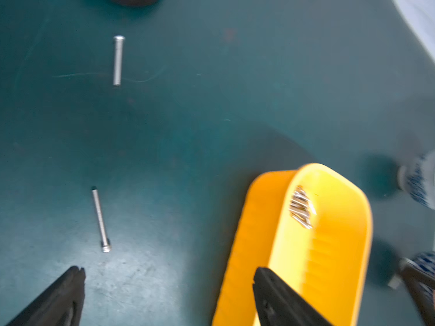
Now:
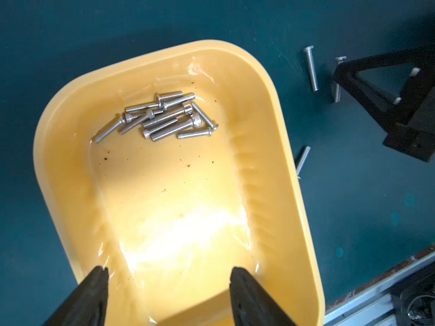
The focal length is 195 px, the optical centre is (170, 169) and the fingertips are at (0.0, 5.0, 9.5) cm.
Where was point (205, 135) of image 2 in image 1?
[302, 225]
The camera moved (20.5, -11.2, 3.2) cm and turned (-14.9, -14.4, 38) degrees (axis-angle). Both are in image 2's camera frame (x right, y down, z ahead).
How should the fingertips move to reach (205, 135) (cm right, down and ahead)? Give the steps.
Same point in image 1: (302, 225)
Lens distortion: small
Corrected for the turn = (302, 225) rotated by (14.9, 14.4, -38) degrees = (383, 47)
Disparity in x = 383 - 205 = 178 px
Pixels from centre = 383 - 170 = 213 px
Depth = (focal length * move right - pixels from centre * move ahead) / disparity = (195 * 20.5 - 213 * 3.2) / 178 = (3997.5 - 681.6) / 178 = 3315.9 / 178 = 18.6 cm
Right of the camera ~ 3.3 cm
Down from the camera ~ -3.0 cm
From the fingertips = (right, down, depth) - fingertips = (3.3, -3.0, 18.6) - (0.0, 5.0, 9.5) = (3.3, -8.0, 9.1) cm
Would the fingertips close on that exact spot? no
